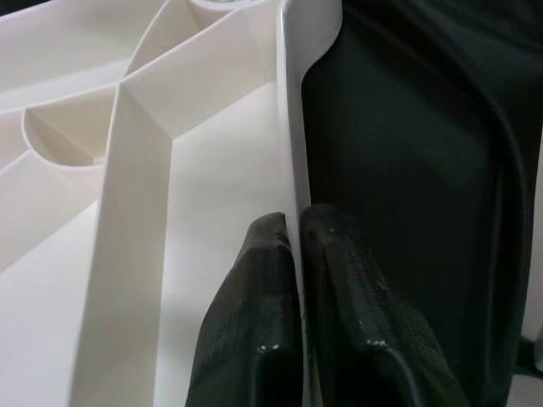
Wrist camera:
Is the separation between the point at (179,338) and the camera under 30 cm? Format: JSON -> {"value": true}
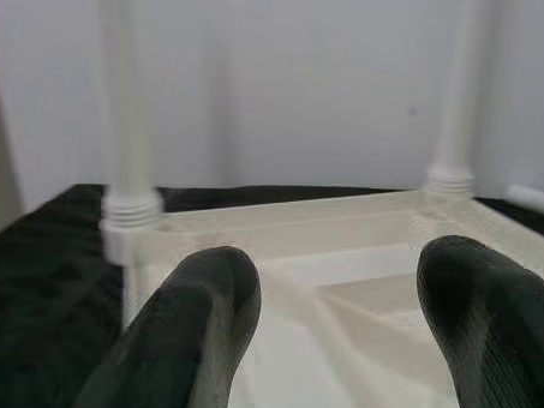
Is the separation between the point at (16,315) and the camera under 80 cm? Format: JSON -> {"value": true}
